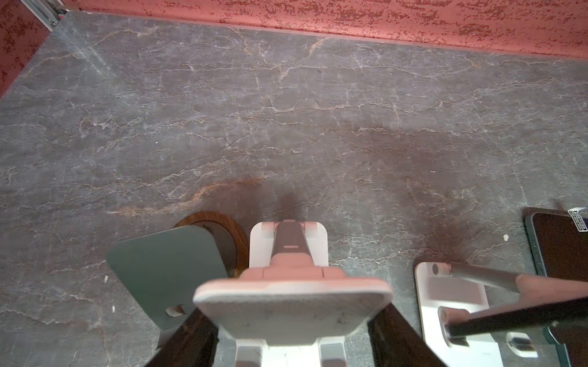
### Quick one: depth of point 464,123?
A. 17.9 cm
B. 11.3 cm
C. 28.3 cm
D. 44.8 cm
C.

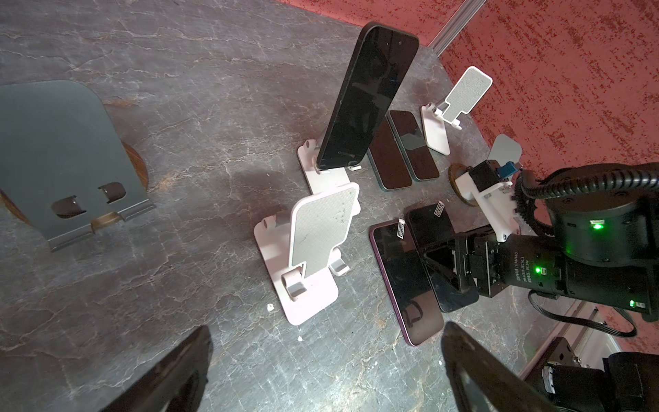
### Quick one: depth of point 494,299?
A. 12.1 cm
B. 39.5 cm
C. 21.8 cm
B.

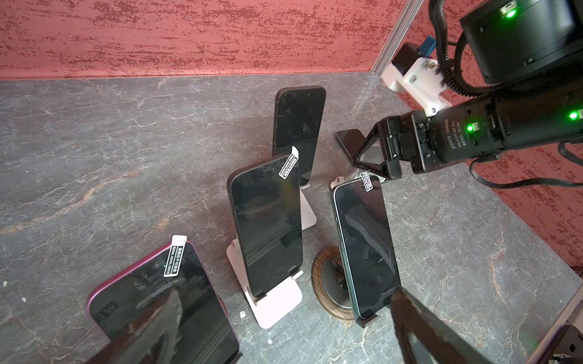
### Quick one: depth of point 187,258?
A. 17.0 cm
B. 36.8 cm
A.

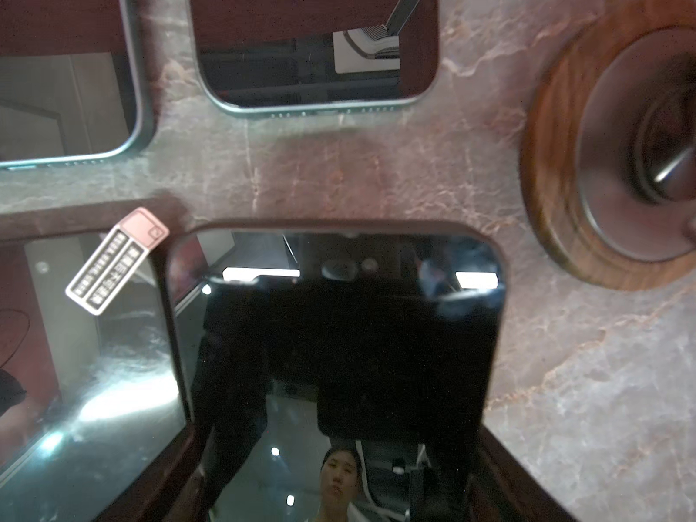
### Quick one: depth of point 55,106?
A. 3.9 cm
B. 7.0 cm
B.

